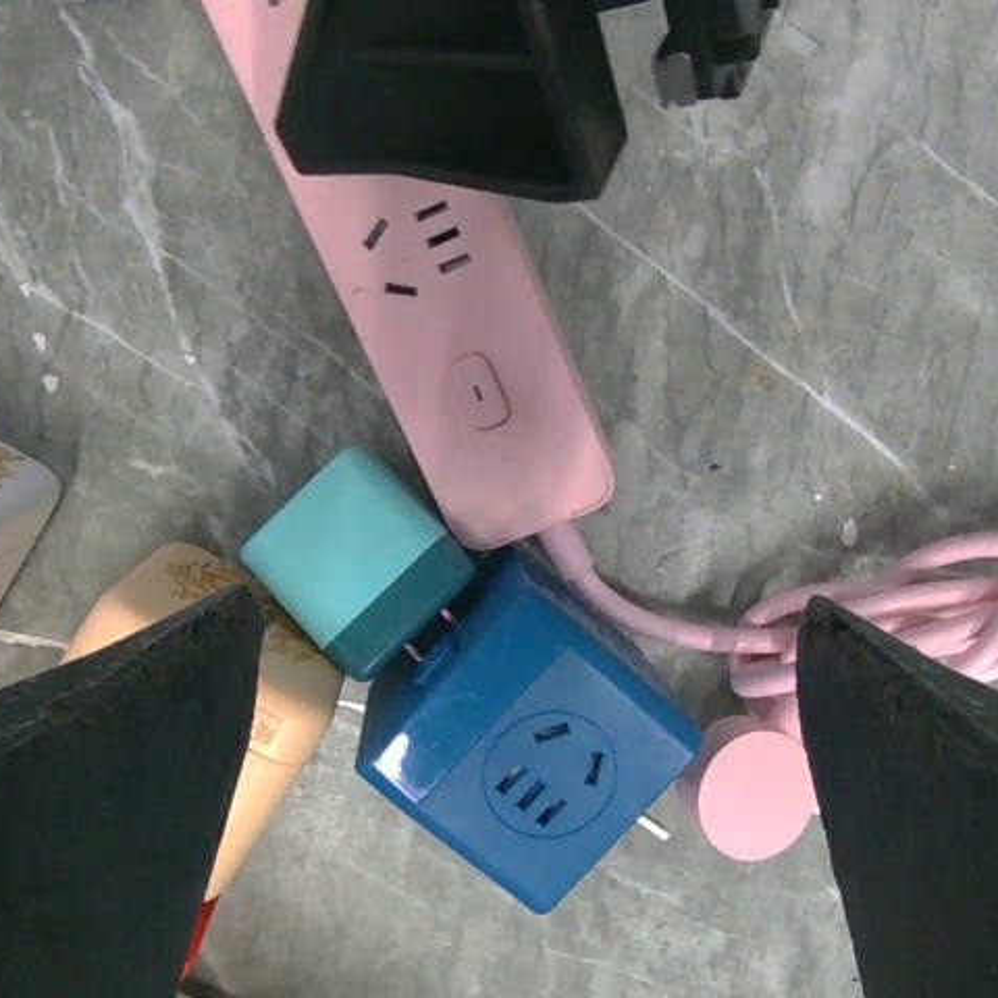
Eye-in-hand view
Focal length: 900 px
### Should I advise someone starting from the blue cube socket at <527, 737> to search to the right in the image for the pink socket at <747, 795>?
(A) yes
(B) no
A

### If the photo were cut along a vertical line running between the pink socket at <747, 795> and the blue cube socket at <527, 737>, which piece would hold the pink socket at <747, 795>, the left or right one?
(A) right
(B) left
A

